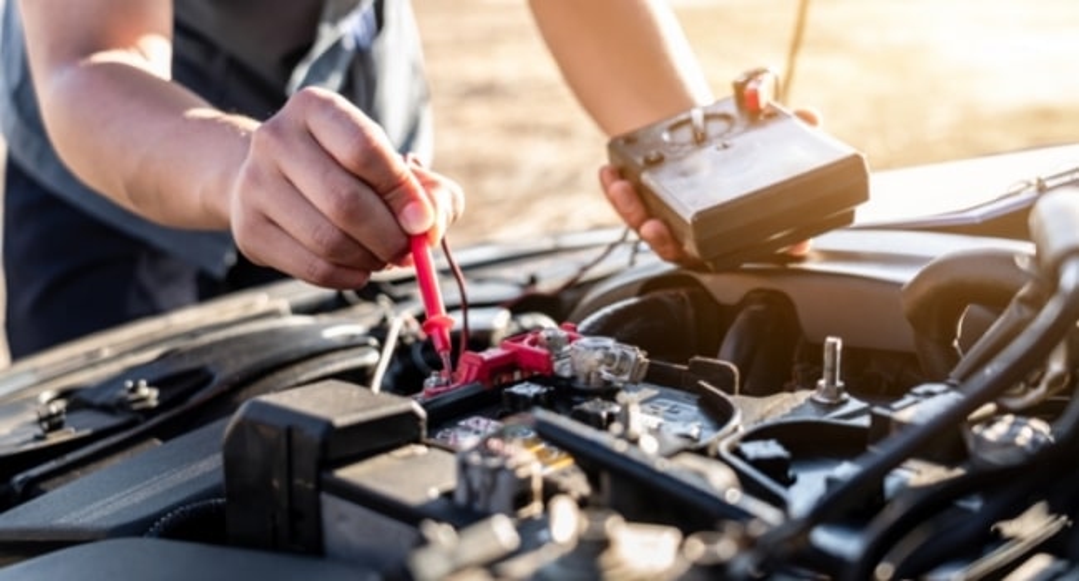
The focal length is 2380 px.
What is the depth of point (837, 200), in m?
1.286
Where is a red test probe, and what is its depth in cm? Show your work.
Pixel: (434, 304)
Edges: (417, 234), (449, 380)
Size in pixels = √((449 − 417)² + (380 − 234)²) = 149 px
Actual size ≈ 7.5 cm
Distance from the camera = focal length × actual size ÷ size in pixels = 2380 × 7.5 ÷ 149 = 119.8 cm
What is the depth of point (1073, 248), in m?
0.980
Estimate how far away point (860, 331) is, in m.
1.249
